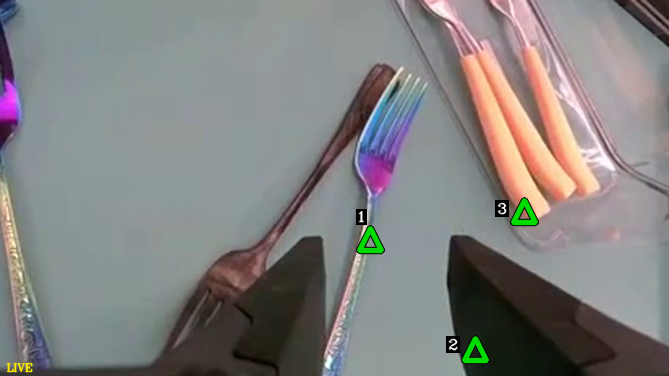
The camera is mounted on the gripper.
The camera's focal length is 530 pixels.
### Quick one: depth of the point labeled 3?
31.8 cm

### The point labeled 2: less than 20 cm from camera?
yes

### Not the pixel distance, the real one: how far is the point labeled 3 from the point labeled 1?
10.9 cm

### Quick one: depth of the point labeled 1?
26.9 cm

